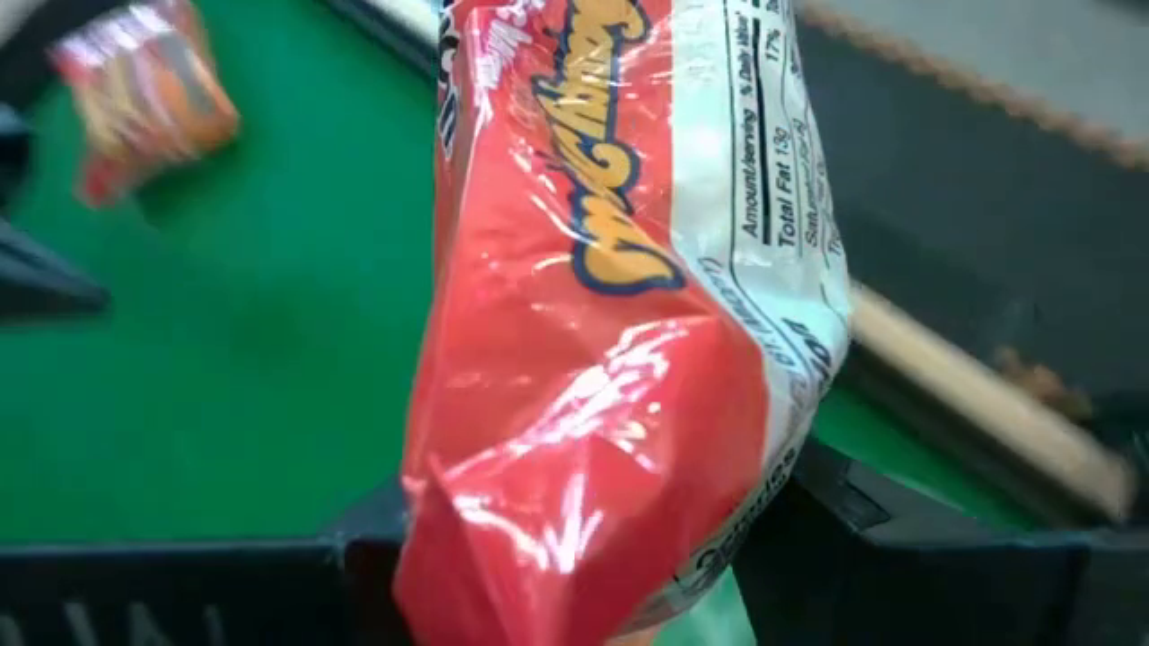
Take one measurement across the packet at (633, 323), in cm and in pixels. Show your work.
Real size ≈ 5.2 cm
Endpoints: (432, 311), (846, 337)
Size in the image = sqrt((846 - 432)^2 + (337 - 311)^2) = 415 px
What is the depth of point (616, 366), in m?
0.06
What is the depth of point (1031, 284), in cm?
27.0
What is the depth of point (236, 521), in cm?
33.5
